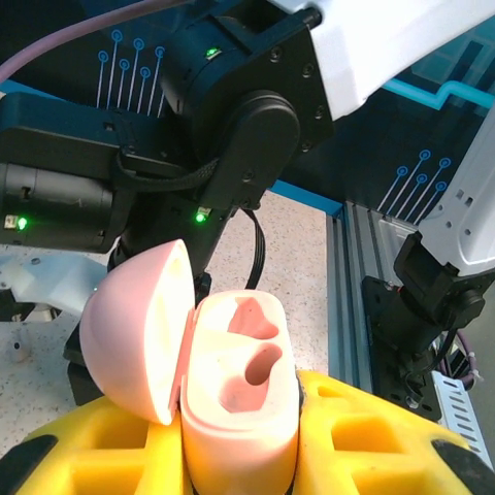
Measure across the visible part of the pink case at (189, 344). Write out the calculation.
Real size ≈ 4.5 cm
Edge pixels: (116, 268), (295, 456)
Size in pixels = sqrt((295 - 116)^2 + (456 - 268)^2) = 260 px
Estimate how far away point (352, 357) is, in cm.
44.7
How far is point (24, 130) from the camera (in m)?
0.161
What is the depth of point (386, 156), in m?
0.673
